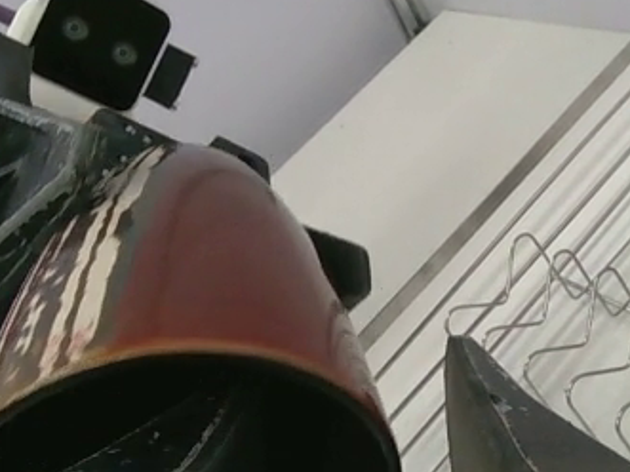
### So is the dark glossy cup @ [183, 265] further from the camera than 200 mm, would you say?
No.

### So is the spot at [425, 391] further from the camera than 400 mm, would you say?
Yes.

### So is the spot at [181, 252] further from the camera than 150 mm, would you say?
No.

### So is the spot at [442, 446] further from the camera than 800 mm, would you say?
No.

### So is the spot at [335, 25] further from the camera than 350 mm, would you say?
Yes.

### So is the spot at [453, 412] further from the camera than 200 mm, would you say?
No.

